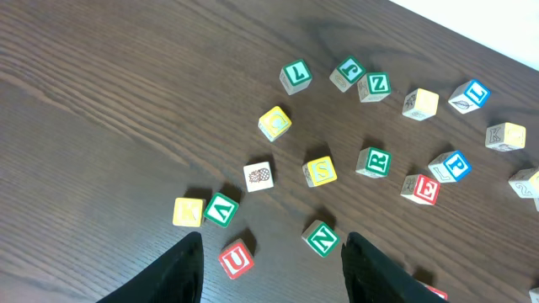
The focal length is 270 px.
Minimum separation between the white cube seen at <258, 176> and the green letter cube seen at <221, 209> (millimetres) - 19 mm
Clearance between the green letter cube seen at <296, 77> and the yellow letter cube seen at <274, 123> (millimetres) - 32 mm
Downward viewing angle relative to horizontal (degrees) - 79 deg
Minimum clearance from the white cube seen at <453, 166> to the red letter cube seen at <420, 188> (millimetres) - 19 mm
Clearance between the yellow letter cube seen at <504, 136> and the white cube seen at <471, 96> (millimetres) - 35 mm
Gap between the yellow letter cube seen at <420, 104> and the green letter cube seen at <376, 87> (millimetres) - 33 mm
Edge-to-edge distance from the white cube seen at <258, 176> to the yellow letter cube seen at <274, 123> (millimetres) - 31 mm
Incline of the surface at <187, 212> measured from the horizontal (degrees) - 1 deg
